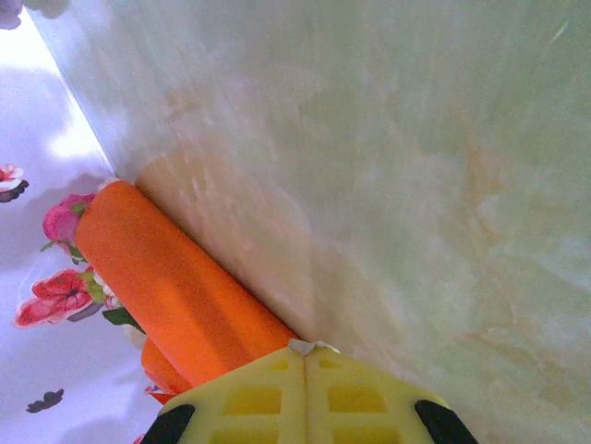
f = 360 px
far object the point at (239, 181) vs the point at (293, 132): The point at (239, 181).
distance the point at (111, 110) to the point at (447, 59): 25.9 centimeters.
sensor-to-point at (111, 110) distance: 25.8 centimeters.
